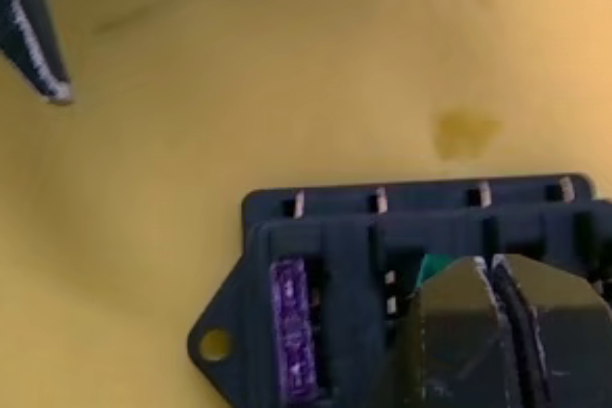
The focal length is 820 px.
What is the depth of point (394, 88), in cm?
15.8
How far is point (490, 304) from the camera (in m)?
0.079
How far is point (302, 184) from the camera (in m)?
0.151
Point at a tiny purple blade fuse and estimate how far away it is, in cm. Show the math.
Position in the image: (292, 329)
Edge pixels: (287, 258), (300, 401)
Apparent span = sqrt((300 - 287)**2 + (401 - 258)**2) = 144 px
Actual span ~ 2.2 cm
Depth = focal length * actual span / apparent span = 820 * 2.2 / 144 = 12.5 cm
